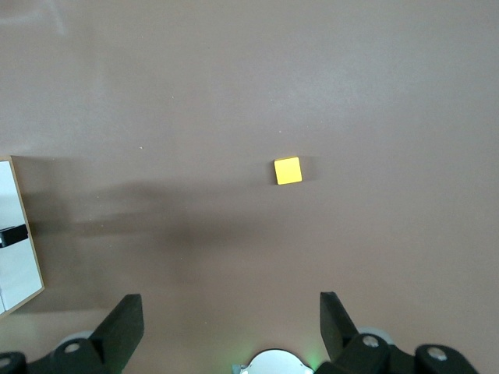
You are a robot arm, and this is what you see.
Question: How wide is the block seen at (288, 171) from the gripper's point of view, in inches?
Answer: ~2.0 inches

